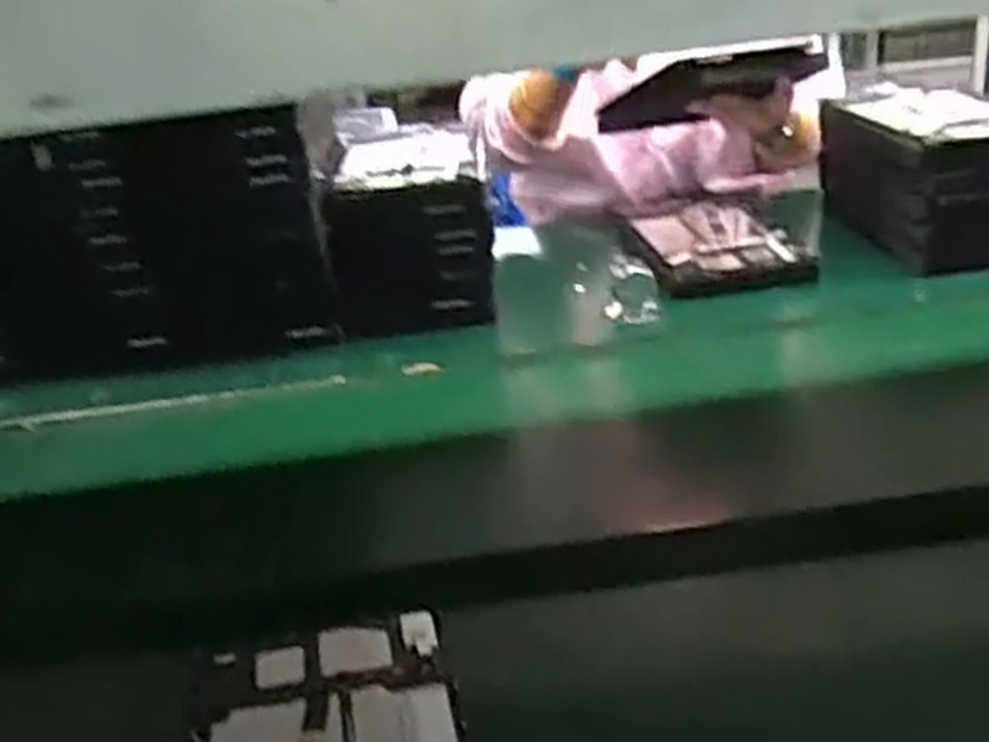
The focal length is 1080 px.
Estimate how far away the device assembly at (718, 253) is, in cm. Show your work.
Edges: (618, 220), (818, 279)
Real span ~ 23.3 cm
Span in pixels = sqrt((818 - 618)**2 + (279 - 220)**2) = 209 px
Depth = focal length * real span / span in pixels = 1080 * 23.3 / 209 = 120.4 cm
